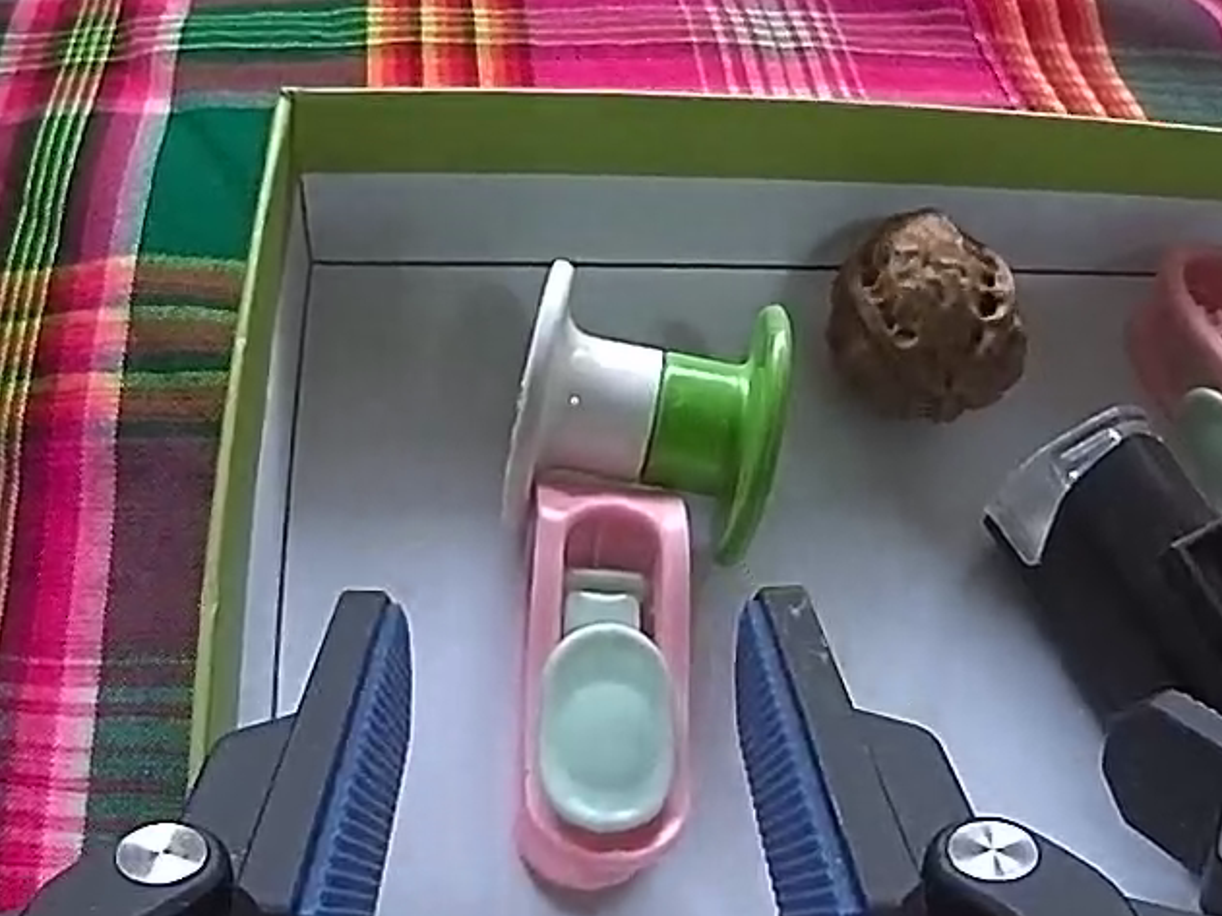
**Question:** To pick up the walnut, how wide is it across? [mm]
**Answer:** 29

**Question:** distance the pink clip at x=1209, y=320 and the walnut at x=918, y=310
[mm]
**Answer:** 56

